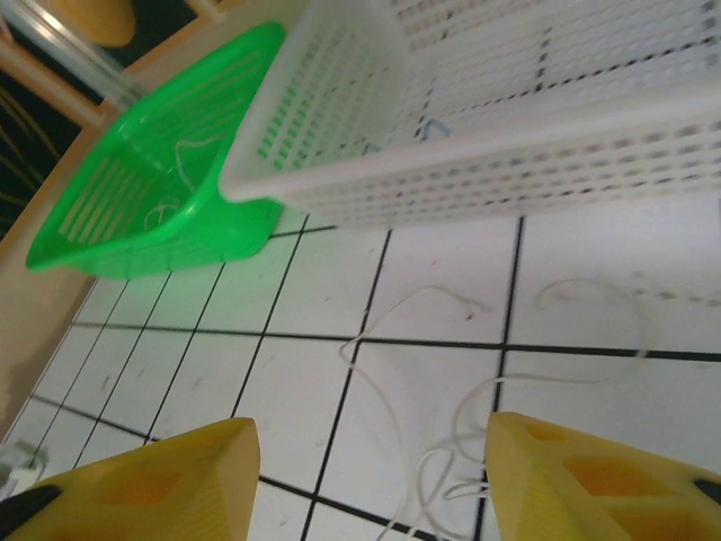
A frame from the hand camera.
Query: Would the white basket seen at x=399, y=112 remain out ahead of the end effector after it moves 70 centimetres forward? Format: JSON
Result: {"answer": false}
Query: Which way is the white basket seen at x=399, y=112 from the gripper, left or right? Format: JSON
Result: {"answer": "right"}
